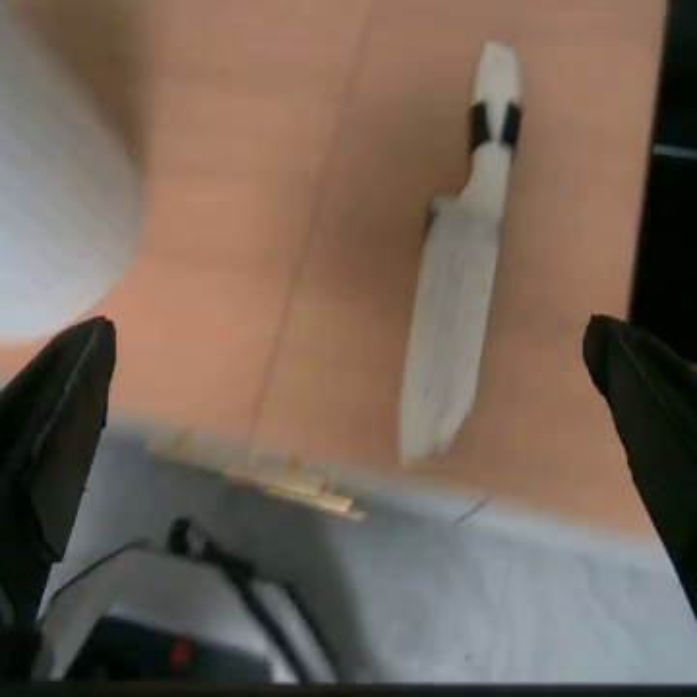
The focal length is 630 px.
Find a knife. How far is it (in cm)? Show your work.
Position in the image: (455, 291)
Edge pixels: (422, 248), (497, 260)
Apparent span = sqrt((497 - 422)**2 + (260 - 248)**2) = 76 px
Real span ~ 4.5 cm
Depth = focal length * real span / apparent span = 630 * 4.5 / 76 = 37.3 cm
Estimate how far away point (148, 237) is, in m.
0.433
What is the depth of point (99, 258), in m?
0.398
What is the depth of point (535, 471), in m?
0.346
